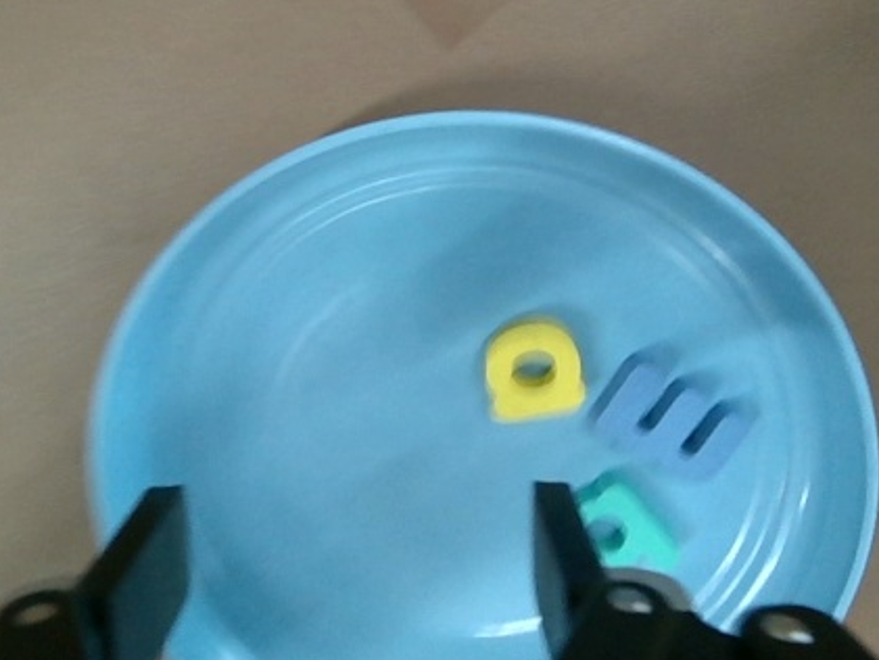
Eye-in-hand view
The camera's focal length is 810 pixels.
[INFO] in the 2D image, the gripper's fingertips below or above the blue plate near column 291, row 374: Below.
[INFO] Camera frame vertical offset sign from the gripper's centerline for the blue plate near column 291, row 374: Up.
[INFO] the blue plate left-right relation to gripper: Left.
